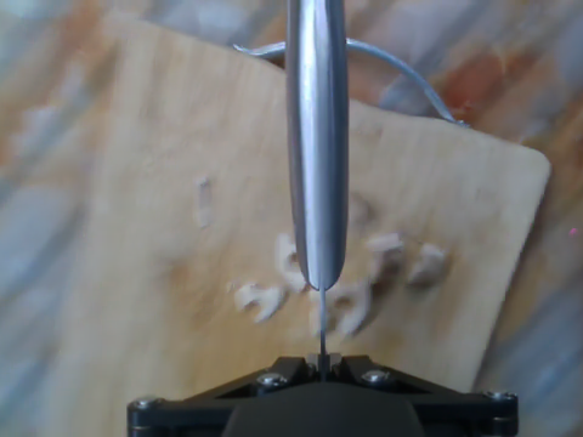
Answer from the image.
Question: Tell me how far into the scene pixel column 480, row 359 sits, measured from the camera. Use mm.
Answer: Looks like 319 millimeters.

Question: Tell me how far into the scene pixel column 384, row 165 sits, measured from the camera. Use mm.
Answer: Looks like 299 millimeters.

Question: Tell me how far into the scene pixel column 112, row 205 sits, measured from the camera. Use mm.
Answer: Looks like 304 millimeters.

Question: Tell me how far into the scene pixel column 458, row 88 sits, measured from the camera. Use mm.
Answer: Looks like 309 millimeters.

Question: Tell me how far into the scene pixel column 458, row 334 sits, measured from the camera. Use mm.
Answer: Looks like 315 millimeters.

